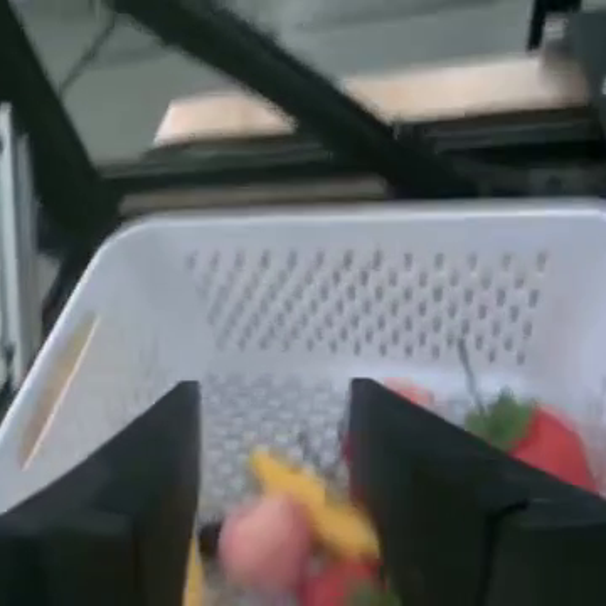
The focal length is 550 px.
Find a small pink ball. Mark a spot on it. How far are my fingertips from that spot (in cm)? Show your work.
Where the fingertips would meet: pixel (277, 399), depth: about 10.9 cm
Small pink ball: pixel (265, 539), depth: about 18.2 cm
Forward = object depth - fingertip depth = 18.2 - 10.9 = 7.3 cm
Right of the fingertips: about 0.3 cm
Down from the fingertips: about 6.0 cm
Straight-line distance = sqrt(forward^2 + right^2 + down^2) = sqrt(7.3^2 + 0.3^2 + 6.0^2) = 9.5 cm
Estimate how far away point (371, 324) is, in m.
0.236
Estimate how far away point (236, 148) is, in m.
0.372
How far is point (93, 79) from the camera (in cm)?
254.9
